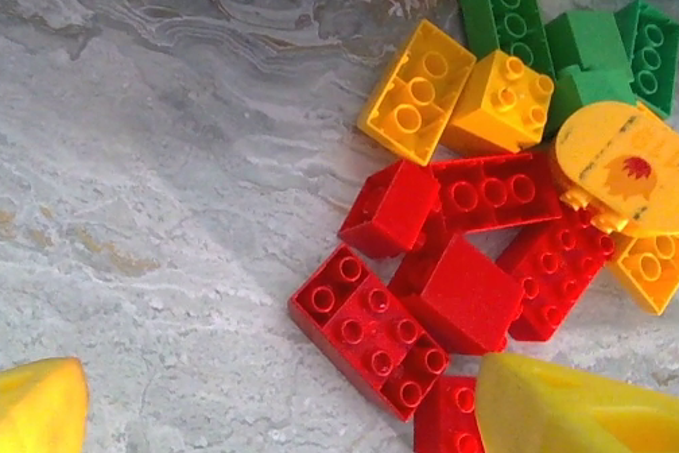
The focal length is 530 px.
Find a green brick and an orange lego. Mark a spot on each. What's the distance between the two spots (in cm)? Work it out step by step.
Green brick: at (581, 88), depth ≈ 22.4 cm
Orange lego: at (407, 111), depth ≈ 22.7 cm
Offset across the image ≈ 7.4 cm
Depth offset = 22.7 − 22.4 = 0.3 cm
Straight-line distance = √(offset across the image² + depth offset²) = √(7.4² + 0.3²) = 7.4 cm
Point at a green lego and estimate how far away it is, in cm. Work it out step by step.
Location: (500, 10)
Edges: (467, 31), (540, 15)
Span in the image = √((540 − 467)² + (31 − 15)²) = 75 px
Actual span ≈ 3.7 cm
Depth = focal length × actual span / span in the image = 530 × 3.7 / 75 = 26.1 cm
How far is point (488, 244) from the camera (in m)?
0.247
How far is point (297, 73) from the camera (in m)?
0.239
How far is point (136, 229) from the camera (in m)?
0.201
